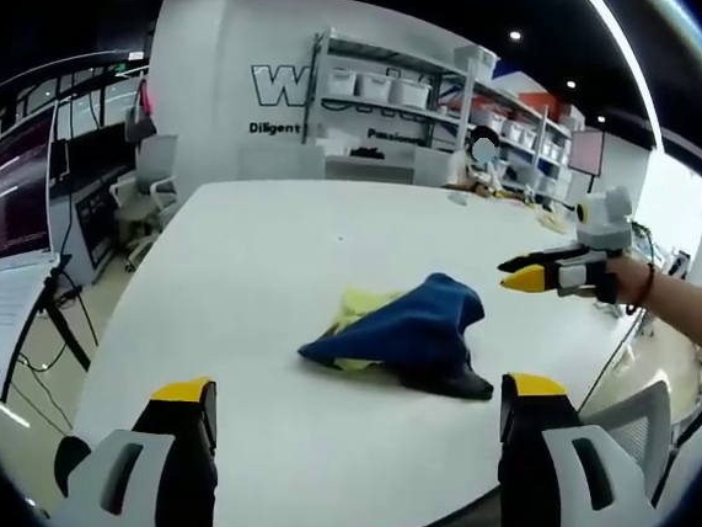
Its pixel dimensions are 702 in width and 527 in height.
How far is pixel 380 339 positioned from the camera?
0.287 metres

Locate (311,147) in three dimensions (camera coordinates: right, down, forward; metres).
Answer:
(-0.201, -0.593, 1.232)

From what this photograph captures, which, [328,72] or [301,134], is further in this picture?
[301,134]

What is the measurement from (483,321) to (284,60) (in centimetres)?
283.0

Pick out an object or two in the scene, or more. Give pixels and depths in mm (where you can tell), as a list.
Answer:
- seated person [482, 155]: 1517 mm
- white table [261, 251]: 543 mm
- crumpled garment [406, 333]: 283 mm
- laptop [3, 208]

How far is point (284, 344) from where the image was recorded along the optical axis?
34.1cm

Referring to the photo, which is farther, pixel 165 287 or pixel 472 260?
pixel 472 260

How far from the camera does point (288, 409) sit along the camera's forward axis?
0.258m

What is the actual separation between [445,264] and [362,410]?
421mm

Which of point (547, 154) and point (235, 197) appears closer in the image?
point (235, 197)

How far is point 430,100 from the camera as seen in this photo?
2.628 meters

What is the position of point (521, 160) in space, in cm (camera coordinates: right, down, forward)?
(263.8, -158.5, 317.3)

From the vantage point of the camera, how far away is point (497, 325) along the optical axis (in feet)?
1.369

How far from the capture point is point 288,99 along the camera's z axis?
88.35 inches

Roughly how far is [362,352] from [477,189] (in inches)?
56.57

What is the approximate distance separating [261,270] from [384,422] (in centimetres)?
35.4

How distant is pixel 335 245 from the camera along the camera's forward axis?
604 millimetres

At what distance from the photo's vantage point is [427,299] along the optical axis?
29.7 centimetres
